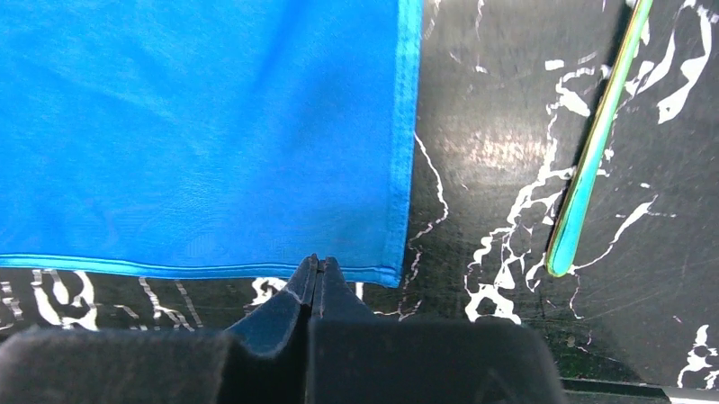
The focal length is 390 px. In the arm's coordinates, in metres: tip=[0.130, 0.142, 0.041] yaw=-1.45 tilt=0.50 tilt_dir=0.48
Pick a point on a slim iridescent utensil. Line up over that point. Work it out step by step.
Slim iridescent utensil: pixel (563, 243)
Where the gripper would land: (333, 229)
Gap right in the picture: about 0.099 m
Gap up in the picture: about 0.001 m
Picture right, in the arm's axes = (cos(yaw), sin(yaw)) = (cos(-1.45), sin(-1.45)) = (0.121, -0.993)
Picture up, in the arm's axes = (-sin(yaw), cos(yaw)) = (0.993, 0.121)
Move = gap right * picture right + gap up * picture up = 0.099 * (0.121, -0.993) + 0.001 * (0.993, 0.121) = (0.013, -0.098) m
New position = tip + move = (0.130, 0.142) + (0.013, -0.098) = (0.143, 0.044) m
Distance to move = sqrt(0.013^2 + (-0.098)^2) = 0.099 m
Lined up already (within 0.02 m)? 0.099 >= 0.02, so no
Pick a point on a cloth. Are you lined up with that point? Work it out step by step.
Cloth: pixel (184, 139)
Where the gripper would land: (333, 229)
Gap right in the picture: about -0.068 m
Gap up in the picture: about 0.039 m
Picture right, in the arm's axes = (cos(yaw), sin(yaw)) = (cos(-1.45), sin(-1.45)) = (0.121, -0.993)
Picture up, in the arm's axes = (-sin(yaw), cos(yaw)) = (0.993, 0.121)
Move = gap right * picture right + gap up * picture up = -0.068 * (0.121, -0.993) + 0.039 * (0.993, 0.121) = (0.030, 0.072) m
New position = tip + move = (0.130, 0.142) + (0.030, 0.072) = (0.160, 0.214) m
Distance to move = sqrt(0.030^2 + 0.072^2) = 0.078 m
Lined up (within 0.02 m)? 0.078 >= 0.02, so no
